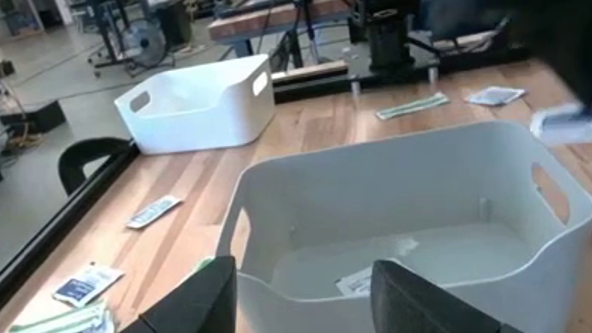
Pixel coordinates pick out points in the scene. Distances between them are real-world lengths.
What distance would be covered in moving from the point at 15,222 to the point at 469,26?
9.700 ft

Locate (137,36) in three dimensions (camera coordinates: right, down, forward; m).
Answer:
(-1.266, -1.030, 3.900)

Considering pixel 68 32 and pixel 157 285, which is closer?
pixel 157 285

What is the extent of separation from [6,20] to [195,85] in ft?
14.609

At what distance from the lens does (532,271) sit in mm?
237

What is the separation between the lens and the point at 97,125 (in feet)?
11.177

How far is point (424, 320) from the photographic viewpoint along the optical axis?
0.261 ft

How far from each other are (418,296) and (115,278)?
1.282ft

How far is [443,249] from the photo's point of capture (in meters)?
0.359

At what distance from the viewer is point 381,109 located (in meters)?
0.652

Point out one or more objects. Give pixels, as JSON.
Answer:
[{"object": "white packet", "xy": [567, 122]}]

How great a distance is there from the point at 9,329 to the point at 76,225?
0.166m

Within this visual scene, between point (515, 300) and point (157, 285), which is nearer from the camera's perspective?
point (515, 300)

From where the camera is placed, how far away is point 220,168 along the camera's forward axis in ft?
1.938

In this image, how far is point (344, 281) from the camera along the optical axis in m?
0.353

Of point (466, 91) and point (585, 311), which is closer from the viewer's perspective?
point (585, 311)

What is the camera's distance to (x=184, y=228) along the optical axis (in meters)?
0.480

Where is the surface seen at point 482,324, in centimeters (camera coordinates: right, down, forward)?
(2.9, 2.4, 7.4)
